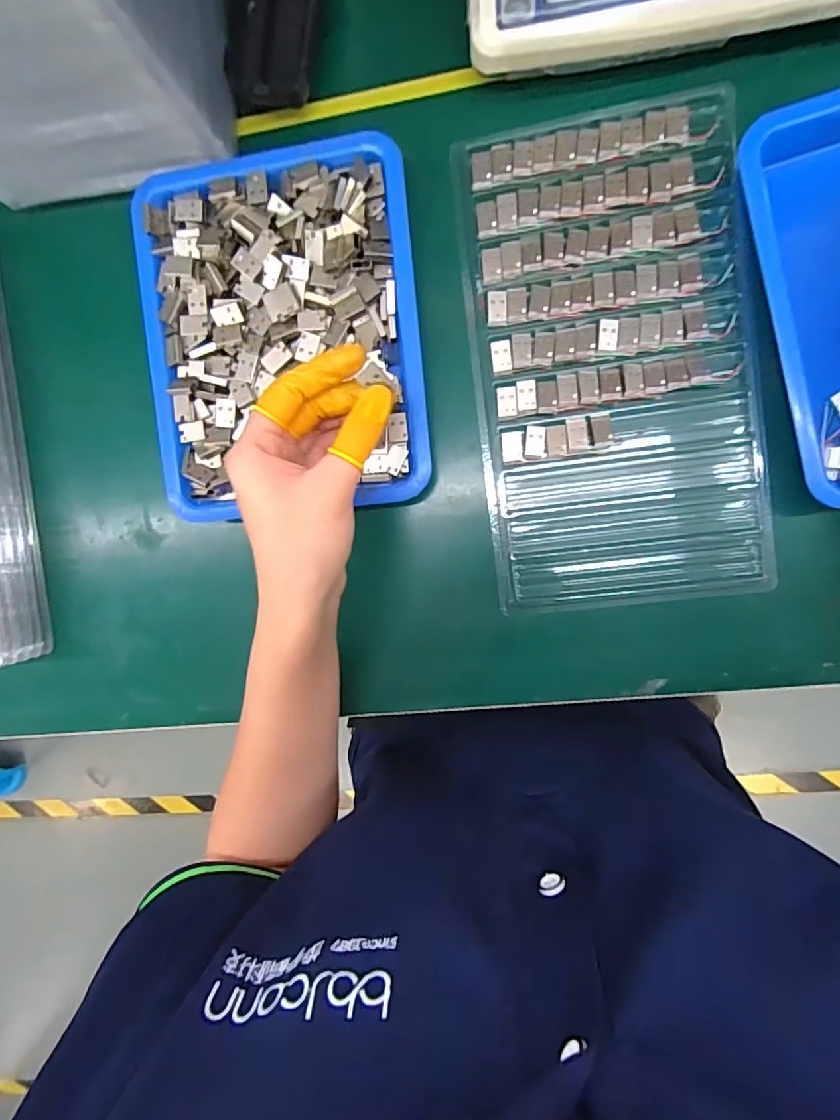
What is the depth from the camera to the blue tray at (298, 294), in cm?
32.4
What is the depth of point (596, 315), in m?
0.306
